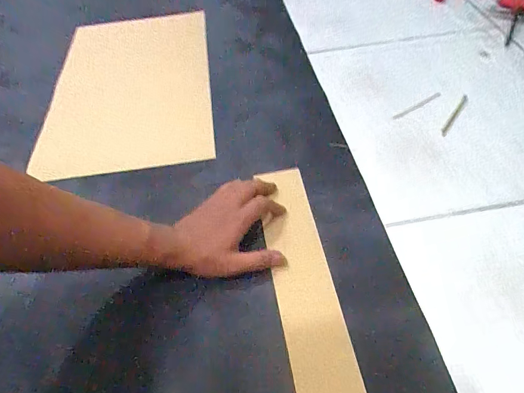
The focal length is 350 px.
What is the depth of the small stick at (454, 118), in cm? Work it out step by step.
Edges: (467, 95), (441, 135)
True span ≈ 7.5 cm
Span in pixels = sqrt((467 - 441)^2 + (135 - 95)^2) = 48 px
Depth = focal length * true span / span in pixels = 350 * 7.5 / 48 = 54.7 cm
